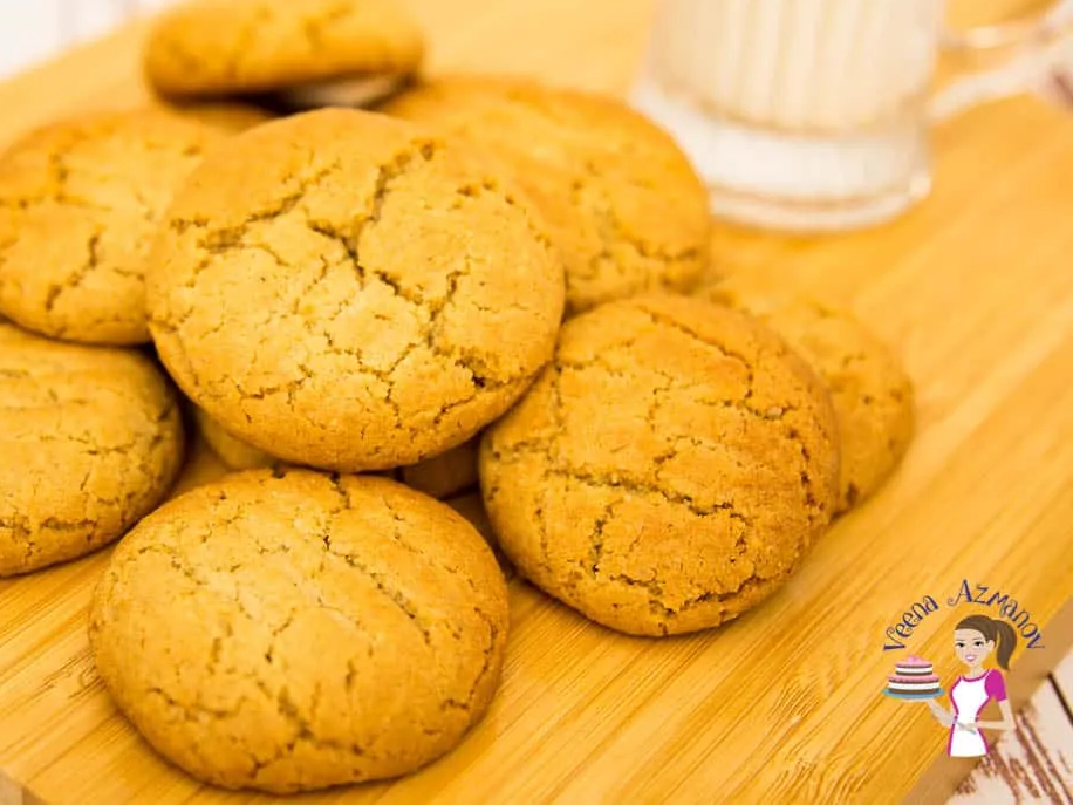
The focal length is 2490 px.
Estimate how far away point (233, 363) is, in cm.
39.5
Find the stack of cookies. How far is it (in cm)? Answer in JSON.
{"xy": [302, 382], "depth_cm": 39.2}
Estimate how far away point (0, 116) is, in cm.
54.0
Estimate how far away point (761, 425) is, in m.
0.403
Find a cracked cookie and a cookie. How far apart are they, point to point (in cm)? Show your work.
Cracked cookie: at (300, 630), depth ≈ 37.1 cm
Cookie: at (352, 292), depth ≈ 39.9 cm
Difference in the image plane ≈ 5.1 cm
Depth difference = 39.9 − 37.1 = 2.8 cm
Total distance = √(difference in the image plane² + depth difference²) = √(5.1² + 2.8²) = 5.8 cm
